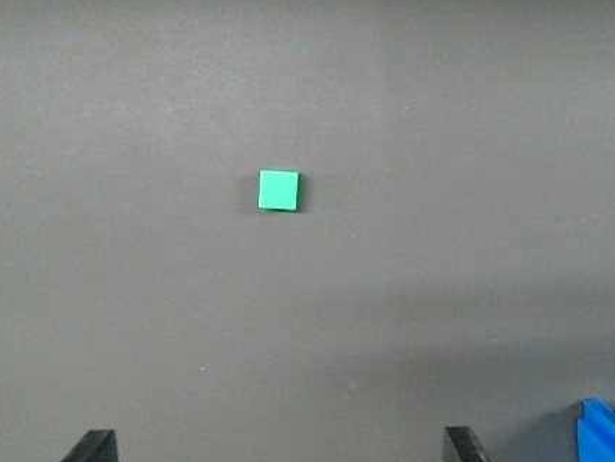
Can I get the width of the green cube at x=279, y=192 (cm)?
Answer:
That'd be about 4.0 cm.
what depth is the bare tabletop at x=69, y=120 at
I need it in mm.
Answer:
Roughly 548 mm from the viewpoint.
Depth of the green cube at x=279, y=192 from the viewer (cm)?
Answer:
Estimated at 52.9 cm.
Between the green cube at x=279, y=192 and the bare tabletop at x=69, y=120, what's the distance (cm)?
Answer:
About 22.3 cm apart.
